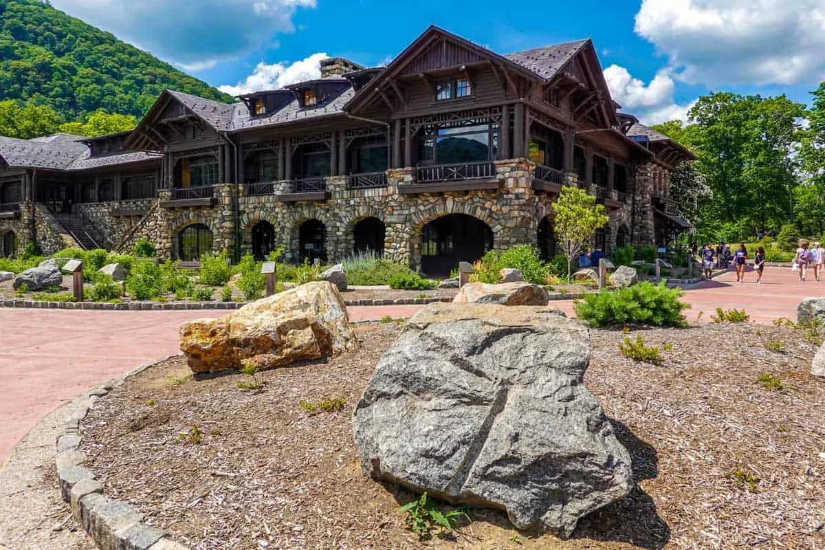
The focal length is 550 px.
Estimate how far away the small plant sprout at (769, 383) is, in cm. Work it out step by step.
Edges: (757, 380), (783, 384)
True size ≈ 25.1 cm
Apparent size = √((783 - 757)² + (384 - 380)²) = 26 px
Distance = focal length · true size / apparent size = 550 · 25.1 / 26 = 531.0 cm
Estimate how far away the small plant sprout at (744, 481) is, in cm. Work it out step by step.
Edges: (728, 474), (758, 490)
True size ≈ 22.7 cm
Apparent size = √((758 - 728)² + (490 - 474)²) = 34 px
Distance = focal length · true size / apparent size = 550 · 22.7 / 34 = 367.2 cm
